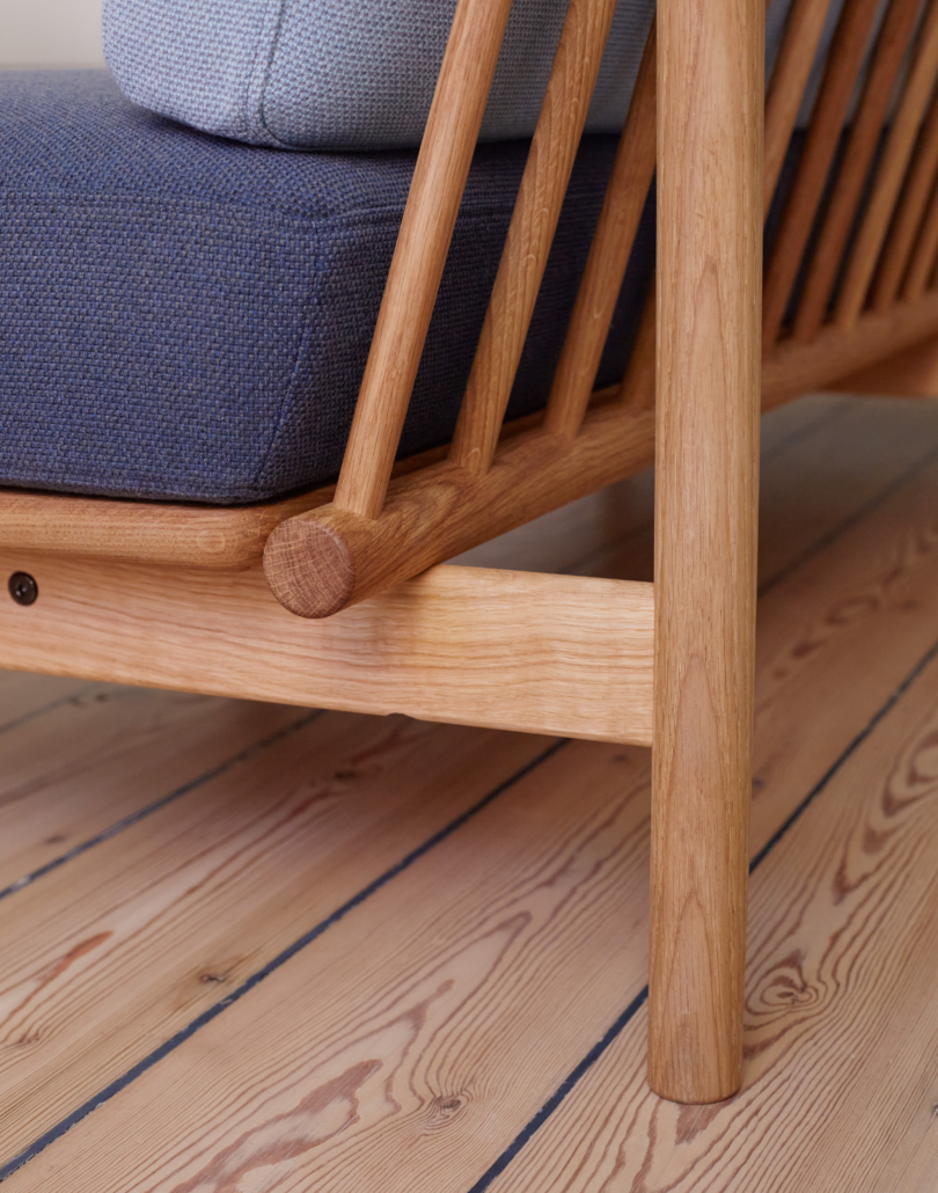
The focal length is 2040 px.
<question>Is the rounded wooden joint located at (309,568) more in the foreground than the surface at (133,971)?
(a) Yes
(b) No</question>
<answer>(a)</answer>
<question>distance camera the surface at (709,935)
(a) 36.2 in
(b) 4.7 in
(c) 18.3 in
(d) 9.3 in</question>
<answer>(a)</answer>
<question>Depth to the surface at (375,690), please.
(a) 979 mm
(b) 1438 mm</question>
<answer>(a)</answer>
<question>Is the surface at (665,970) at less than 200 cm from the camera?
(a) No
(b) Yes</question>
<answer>(b)</answer>
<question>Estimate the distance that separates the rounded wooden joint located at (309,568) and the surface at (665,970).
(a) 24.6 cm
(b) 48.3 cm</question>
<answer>(a)</answer>
